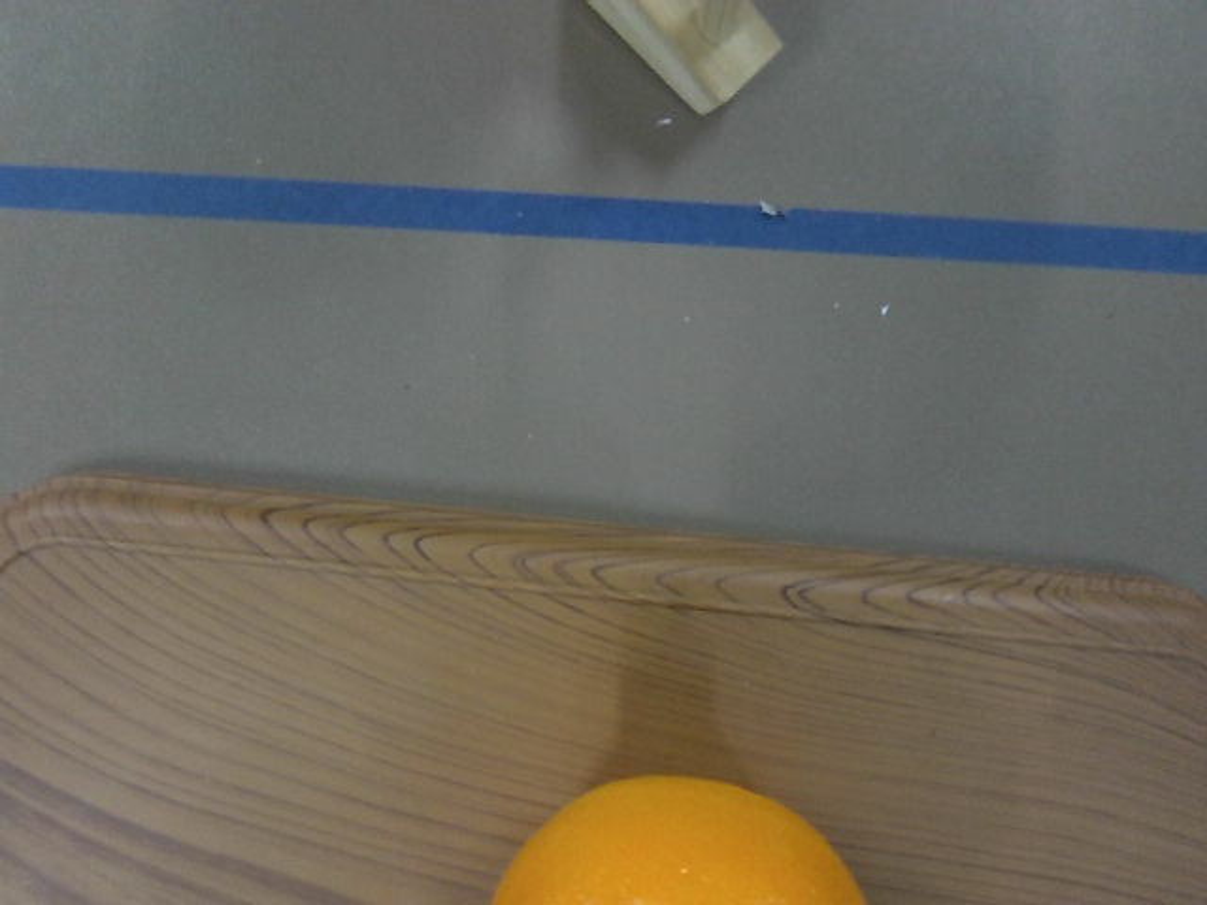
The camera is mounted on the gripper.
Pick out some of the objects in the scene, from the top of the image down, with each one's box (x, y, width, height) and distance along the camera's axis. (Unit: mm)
- light wooden block: [588, 0, 195, 115]; 186 mm
- blue tape strip: [0, 166, 1207, 109]; 204 mm
- brown wooden tray: [0, 477, 1207, 428]; 191 mm
- orange fruit: [492, 775, 374, 130]; 154 mm

